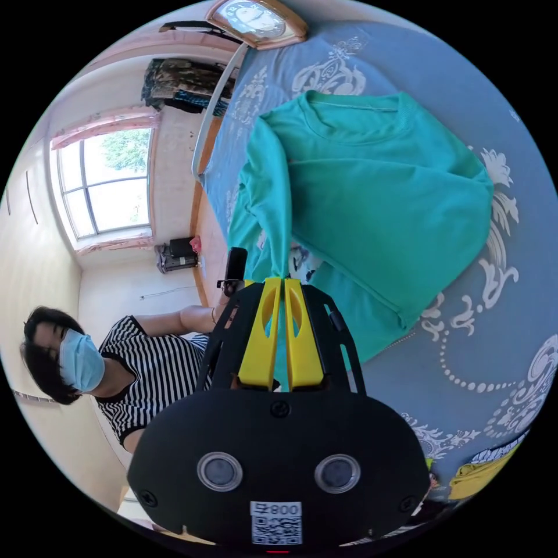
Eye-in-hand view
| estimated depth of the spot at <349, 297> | 0.8 feet |
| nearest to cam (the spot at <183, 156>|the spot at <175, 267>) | the spot at <183, 156> |
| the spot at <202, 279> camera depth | 11.0 feet |
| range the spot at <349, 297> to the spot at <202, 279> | 11.8 feet |
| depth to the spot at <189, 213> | 9.4 feet |
